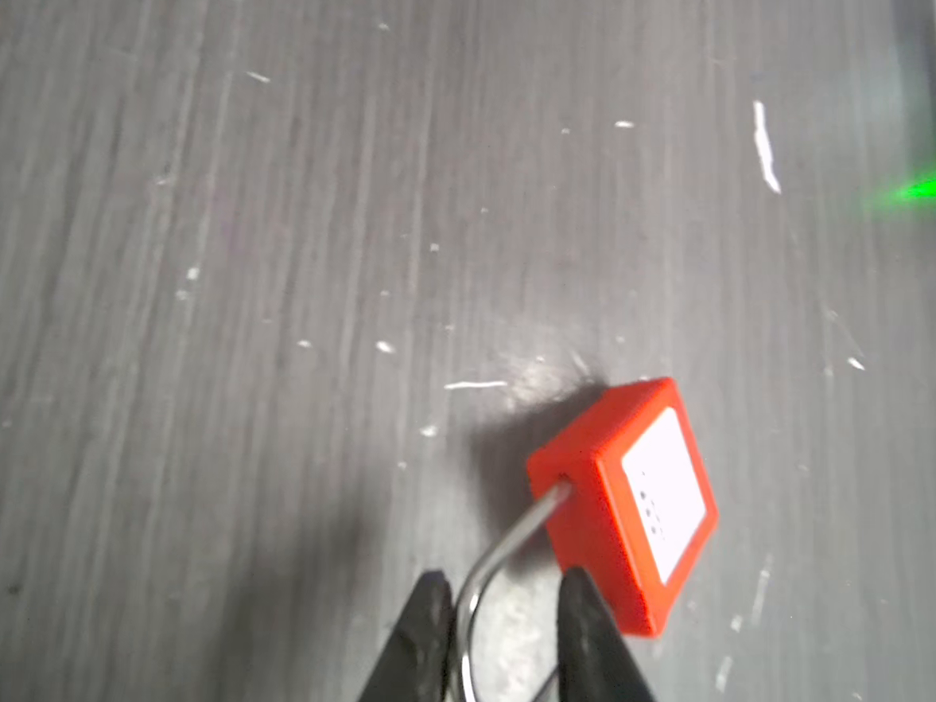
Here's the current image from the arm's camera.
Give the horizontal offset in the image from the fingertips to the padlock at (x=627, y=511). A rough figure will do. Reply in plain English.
For the fingers to line up with the padlock at (x=627, y=511), the hand should shift 0.03 m right.
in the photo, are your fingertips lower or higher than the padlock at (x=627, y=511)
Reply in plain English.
The fingertips are lower in the photo.
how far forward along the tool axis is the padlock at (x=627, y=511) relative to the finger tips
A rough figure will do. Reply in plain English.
The approach-axis offset between the TCP and the padlock at (x=627, y=511) is 0.02 m.
